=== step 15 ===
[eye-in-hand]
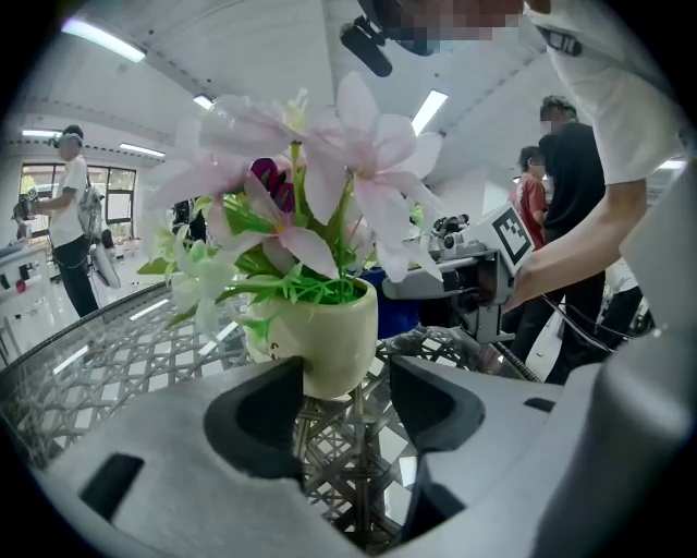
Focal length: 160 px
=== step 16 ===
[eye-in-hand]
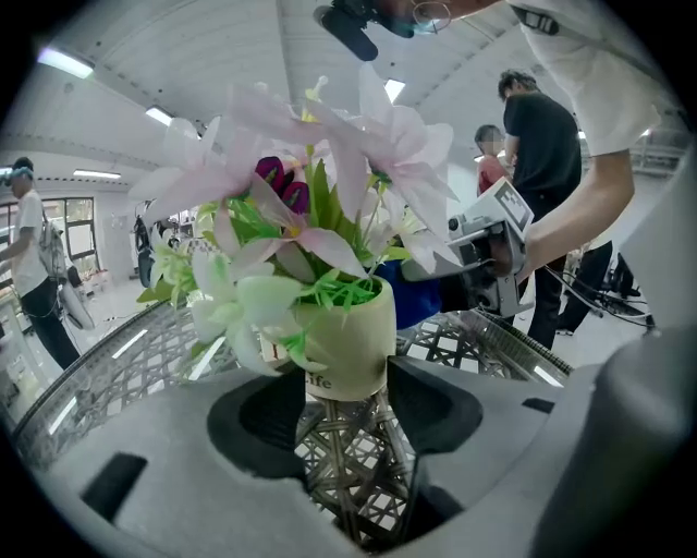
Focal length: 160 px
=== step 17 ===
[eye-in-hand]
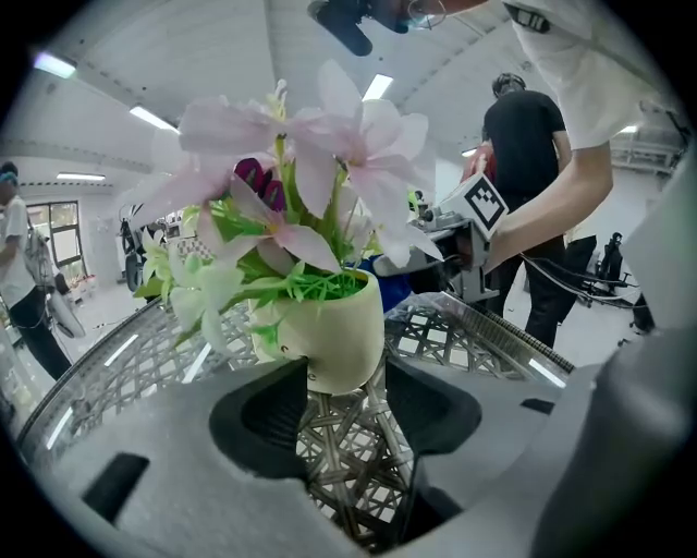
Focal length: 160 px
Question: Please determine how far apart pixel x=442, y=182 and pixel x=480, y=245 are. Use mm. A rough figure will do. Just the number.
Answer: 4496

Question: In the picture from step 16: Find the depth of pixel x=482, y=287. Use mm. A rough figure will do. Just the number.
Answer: 167

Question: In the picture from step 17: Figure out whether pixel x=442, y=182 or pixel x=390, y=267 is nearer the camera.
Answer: pixel x=390, y=267

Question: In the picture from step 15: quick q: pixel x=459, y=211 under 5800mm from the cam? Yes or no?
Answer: yes

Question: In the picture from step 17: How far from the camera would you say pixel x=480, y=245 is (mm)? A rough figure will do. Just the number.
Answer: 167

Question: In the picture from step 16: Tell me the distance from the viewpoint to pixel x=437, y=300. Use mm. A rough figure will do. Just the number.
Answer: 164

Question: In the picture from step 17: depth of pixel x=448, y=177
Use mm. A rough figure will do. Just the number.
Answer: 3335

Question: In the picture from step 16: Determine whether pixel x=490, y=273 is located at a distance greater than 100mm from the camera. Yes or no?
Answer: yes

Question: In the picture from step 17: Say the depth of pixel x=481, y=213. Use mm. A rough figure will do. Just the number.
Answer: 158

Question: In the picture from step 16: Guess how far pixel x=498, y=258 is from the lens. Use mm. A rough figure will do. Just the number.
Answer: 148

